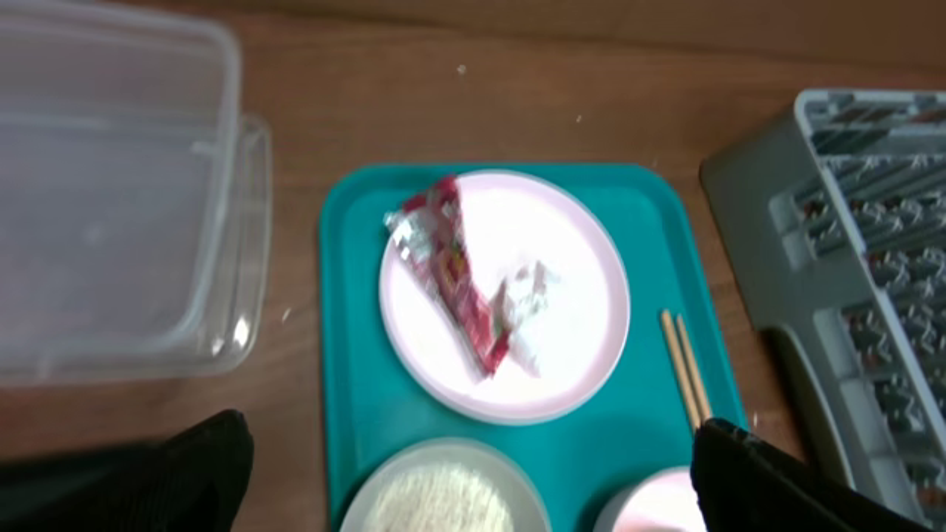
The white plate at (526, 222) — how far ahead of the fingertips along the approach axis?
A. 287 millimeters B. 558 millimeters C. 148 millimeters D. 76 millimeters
A. 287 millimeters
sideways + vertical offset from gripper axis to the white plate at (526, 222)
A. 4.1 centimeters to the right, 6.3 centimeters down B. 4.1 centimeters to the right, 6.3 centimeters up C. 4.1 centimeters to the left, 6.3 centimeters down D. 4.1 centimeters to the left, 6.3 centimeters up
A. 4.1 centimeters to the right, 6.3 centimeters down
